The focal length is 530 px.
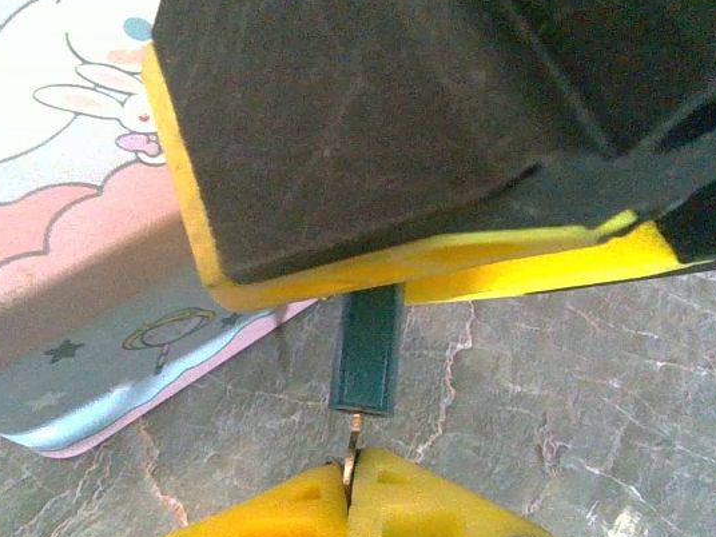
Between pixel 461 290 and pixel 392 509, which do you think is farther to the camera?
pixel 461 290

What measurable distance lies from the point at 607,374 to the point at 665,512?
0.041 m

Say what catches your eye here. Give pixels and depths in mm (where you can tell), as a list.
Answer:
- thin key [351, 446]
- cartoon tin [43, 246]: 77 mm
- dark-blue padlock [368, 353]: 90 mm

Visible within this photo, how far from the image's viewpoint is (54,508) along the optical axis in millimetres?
128

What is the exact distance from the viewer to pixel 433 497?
7.0 cm

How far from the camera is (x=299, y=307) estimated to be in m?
0.162

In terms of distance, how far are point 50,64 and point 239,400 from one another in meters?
0.094

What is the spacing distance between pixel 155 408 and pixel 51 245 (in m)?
0.080

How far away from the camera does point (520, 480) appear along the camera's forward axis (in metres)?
0.146

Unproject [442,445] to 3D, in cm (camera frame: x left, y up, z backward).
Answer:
(-2.4, -5.0, -14.8)

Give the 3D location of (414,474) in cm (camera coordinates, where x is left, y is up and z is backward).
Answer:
(-0.8, -3.1, -7.8)

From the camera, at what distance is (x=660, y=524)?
0.472 feet

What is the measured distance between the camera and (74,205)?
0.268 ft

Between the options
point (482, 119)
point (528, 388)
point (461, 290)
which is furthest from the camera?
point (528, 388)

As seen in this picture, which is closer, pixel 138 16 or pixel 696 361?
pixel 138 16

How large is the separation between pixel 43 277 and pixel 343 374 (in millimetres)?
49

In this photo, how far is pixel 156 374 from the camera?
0.125 metres

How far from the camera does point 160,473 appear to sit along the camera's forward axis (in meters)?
0.135
